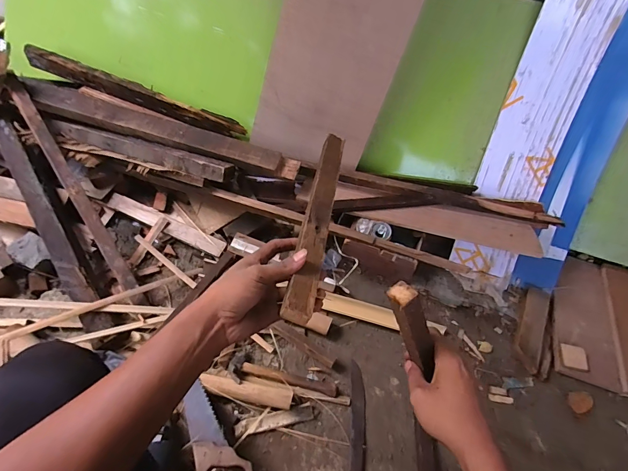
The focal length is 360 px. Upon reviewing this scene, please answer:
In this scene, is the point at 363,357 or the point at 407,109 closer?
the point at 363,357

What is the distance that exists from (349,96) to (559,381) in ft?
2.94

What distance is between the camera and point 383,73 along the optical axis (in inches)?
36.23

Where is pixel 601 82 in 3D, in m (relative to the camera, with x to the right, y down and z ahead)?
(0.704, -0.375, 0.877)

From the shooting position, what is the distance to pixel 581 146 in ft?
3.05

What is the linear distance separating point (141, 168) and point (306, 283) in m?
0.75

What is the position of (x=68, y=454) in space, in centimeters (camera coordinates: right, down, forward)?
(-19.1, 17.1, 27.9)

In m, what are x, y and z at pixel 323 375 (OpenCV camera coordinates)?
(0.023, 0.336, 0.861)

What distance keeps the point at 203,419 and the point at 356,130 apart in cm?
78.9

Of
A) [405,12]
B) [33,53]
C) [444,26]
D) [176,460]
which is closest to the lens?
[176,460]

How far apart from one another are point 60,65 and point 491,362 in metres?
1.52

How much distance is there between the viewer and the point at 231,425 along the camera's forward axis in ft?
2.56

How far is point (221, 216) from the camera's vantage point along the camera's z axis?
1.03m

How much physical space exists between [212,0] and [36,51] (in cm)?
57.5

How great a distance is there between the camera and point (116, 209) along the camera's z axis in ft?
3.41

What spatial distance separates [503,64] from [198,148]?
0.83 metres

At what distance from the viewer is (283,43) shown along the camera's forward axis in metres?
0.93

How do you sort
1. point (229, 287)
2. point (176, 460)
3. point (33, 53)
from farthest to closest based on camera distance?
point (33, 53)
point (176, 460)
point (229, 287)

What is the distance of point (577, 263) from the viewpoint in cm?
105.3

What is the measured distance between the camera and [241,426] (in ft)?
2.56

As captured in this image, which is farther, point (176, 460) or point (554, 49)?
point (554, 49)

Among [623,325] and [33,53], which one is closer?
[623,325]

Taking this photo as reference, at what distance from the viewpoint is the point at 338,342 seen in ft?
2.98
